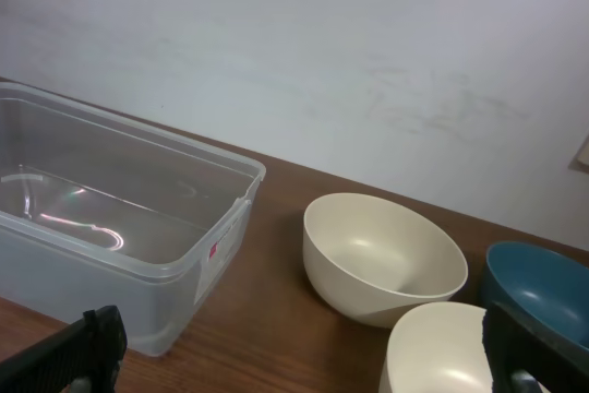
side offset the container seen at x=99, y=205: 9in left
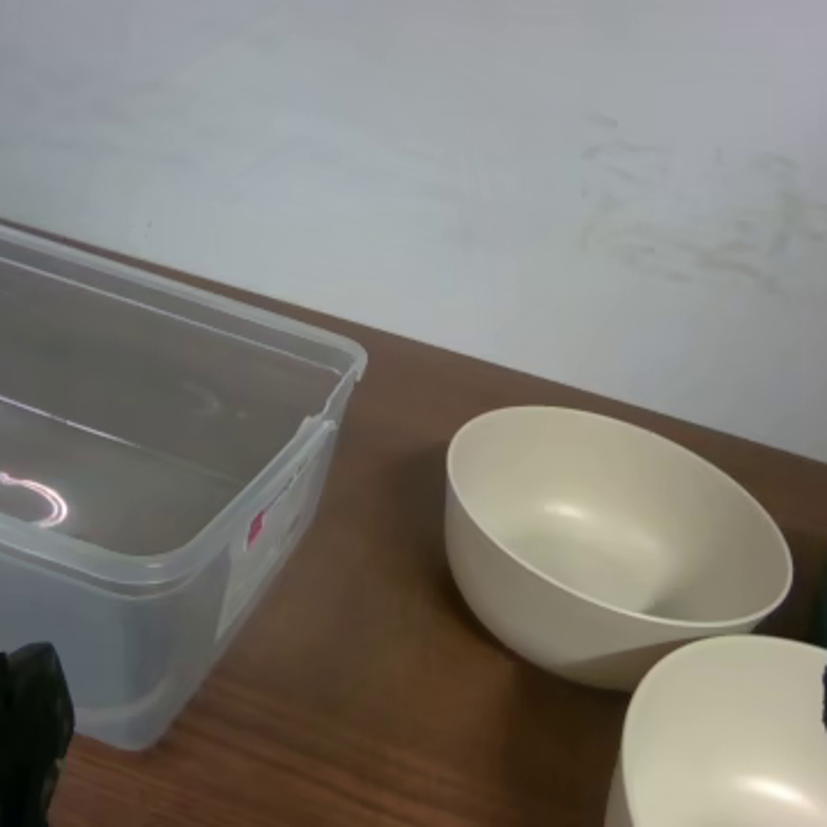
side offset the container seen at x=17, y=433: 9in left
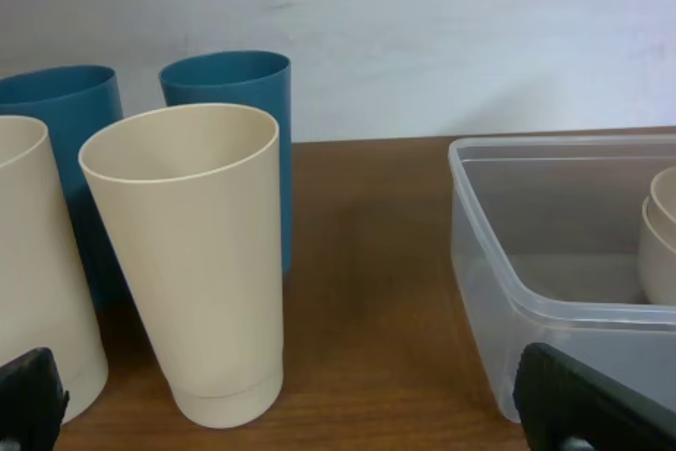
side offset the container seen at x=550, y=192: 8in right
